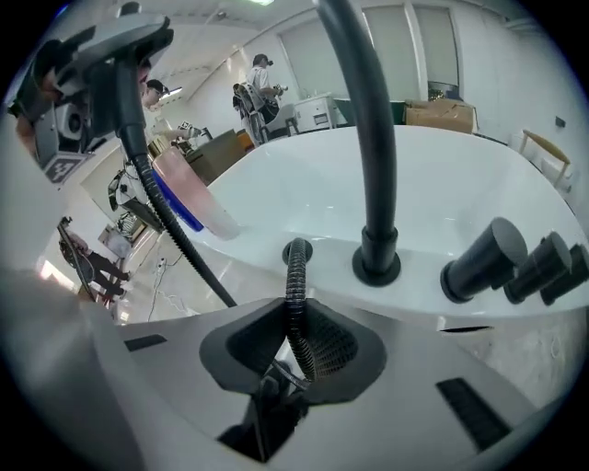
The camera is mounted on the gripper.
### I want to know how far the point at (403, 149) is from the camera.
Approximately 469 mm.

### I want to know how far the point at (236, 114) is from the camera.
Approximately 3204 mm.

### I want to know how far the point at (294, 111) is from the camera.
Approximately 1282 mm.

